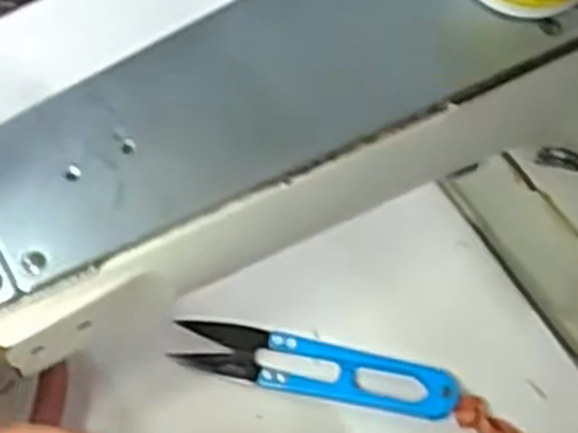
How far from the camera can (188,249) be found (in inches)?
9.57

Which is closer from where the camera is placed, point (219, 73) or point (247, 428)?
point (219, 73)

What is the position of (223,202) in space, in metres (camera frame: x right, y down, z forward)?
(-0.016, -0.003, 0.241)

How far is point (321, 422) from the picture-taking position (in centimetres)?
34.7

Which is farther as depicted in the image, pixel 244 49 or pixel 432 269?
pixel 432 269

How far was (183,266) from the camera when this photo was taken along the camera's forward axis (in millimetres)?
247

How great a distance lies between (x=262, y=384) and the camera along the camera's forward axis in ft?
1.162

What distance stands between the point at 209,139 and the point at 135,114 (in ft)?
0.064

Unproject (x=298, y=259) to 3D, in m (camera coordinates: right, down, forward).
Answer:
(0.004, 0.016, 0.375)

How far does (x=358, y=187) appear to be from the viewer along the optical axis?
0.262 m

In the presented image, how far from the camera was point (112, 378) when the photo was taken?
1.168 ft

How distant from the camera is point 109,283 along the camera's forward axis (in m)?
0.236

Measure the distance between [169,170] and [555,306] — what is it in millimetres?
199

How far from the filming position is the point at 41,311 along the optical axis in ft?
0.759

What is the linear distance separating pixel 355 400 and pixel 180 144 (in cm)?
14.5

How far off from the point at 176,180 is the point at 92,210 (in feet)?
0.070

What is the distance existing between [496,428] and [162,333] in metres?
0.124

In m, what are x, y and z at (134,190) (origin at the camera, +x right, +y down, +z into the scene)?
(-0.037, -0.006, 0.239)

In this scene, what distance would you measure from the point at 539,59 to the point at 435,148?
35 mm

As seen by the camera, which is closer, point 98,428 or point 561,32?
point 561,32

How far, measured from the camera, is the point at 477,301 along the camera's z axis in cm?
37.0
